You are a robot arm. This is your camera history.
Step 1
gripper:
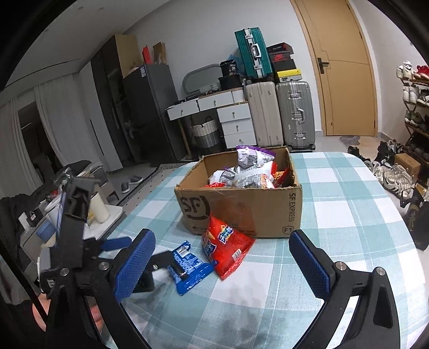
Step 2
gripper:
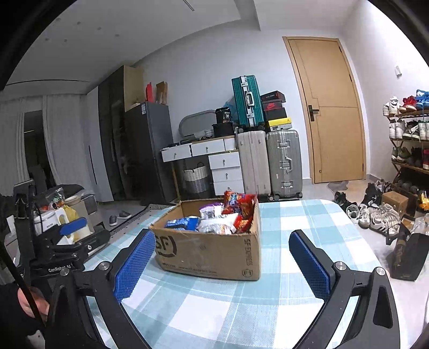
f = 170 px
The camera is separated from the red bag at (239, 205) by 315 millimetres.
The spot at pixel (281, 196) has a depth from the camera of 1698 millimetres.
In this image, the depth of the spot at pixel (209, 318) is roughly 184 millimetres.
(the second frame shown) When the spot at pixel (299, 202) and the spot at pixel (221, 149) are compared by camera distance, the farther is the spot at pixel (221, 149).
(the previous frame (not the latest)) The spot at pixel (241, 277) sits 214 millimetres from the camera.
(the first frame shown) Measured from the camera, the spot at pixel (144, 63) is 1716 millimetres away.
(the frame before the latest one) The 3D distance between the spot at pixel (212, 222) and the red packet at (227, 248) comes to 44 millimetres.
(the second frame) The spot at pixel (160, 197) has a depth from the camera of 2142 millimetres.
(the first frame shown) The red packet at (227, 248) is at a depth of 227 millimetres.
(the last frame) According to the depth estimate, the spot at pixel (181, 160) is 2339 millimetres from the camera.
